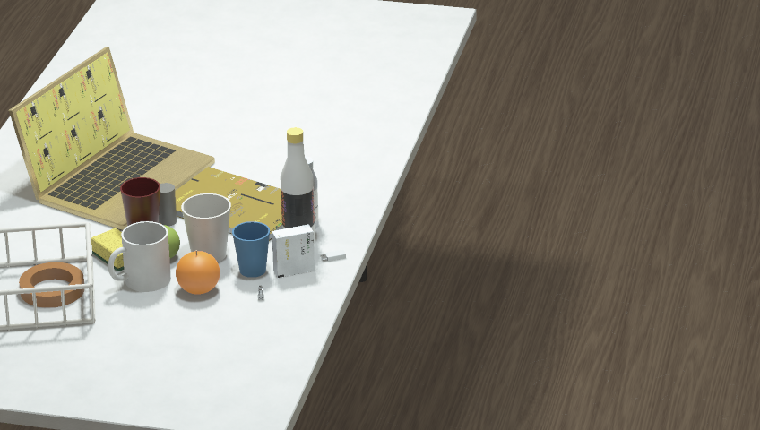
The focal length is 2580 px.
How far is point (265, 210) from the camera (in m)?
4.849
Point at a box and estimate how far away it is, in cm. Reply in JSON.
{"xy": [293, 251], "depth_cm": 465.1}
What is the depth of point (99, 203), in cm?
488.1
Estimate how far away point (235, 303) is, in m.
4.598
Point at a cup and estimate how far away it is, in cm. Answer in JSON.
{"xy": [251, 247], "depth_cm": 463.0}
